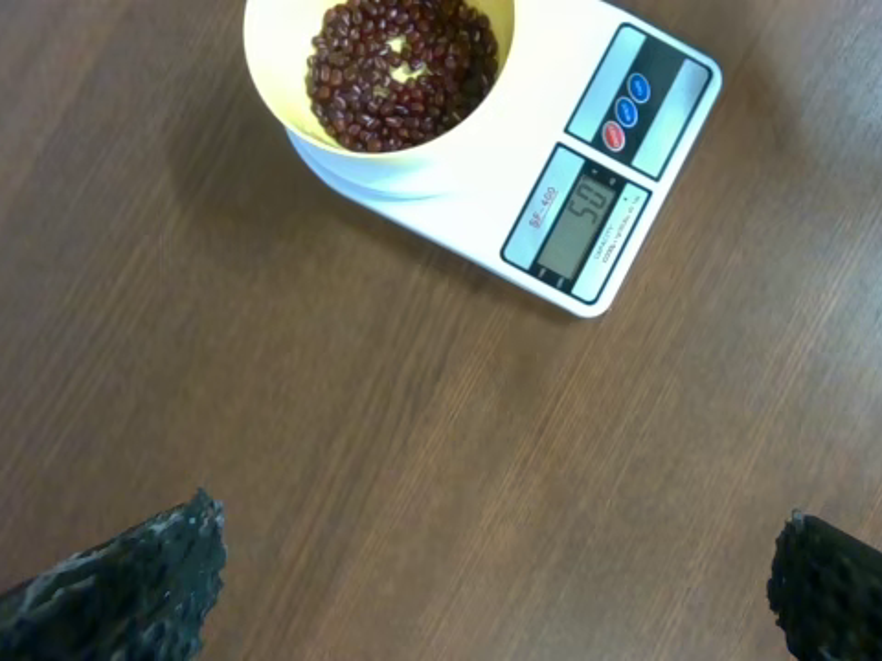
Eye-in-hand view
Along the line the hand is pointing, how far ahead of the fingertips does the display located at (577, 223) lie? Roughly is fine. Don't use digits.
Twenty-three centimetres.

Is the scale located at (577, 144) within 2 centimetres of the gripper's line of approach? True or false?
False.

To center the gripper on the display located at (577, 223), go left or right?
Right.

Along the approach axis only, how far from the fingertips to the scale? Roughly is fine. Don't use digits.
Twenty-five centimetres.

